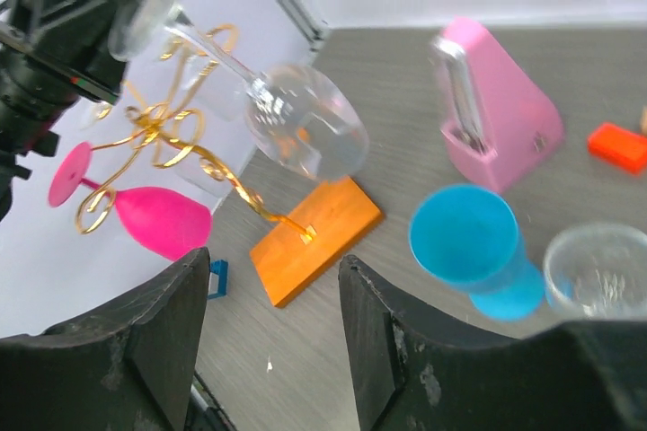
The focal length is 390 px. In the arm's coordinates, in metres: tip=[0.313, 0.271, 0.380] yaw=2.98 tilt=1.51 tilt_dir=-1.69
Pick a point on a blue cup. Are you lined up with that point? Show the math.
Blue cup: pixel (466, 240)
Spot straight below the gripper: (488, 400)
Offset right in the image ~ 0.037 m (measured parallel to the ground, though from here the point appears left of the landing spot)
Offset up in the image ~ 0.128 m
Image right, in the arm's axes = (cos(yaw), sin(yaw)) = (cos(2.98), sin(2.98)) = (-0.987, 0.161)
Image up, in the arm's axes = (-sin(yaw), cos(yaw)) = (-0.161, -0.987)
Move = offset right * image right + offset up * image up = 0.037 * (-0.987, 0.161) + 0.128 * (-0.161, -0.987) = (-0.057, -0.120) m
New position = tip + move = (0.313, 0.271) + (-0.057, -0.120) = (0.256, 0.151) m
Distance to move = sqrt((-0.057)**2 + (-0.120)**2) = 0.133 m
Lined up (within 0.02 m)? 0.133 >= 0.02, so no
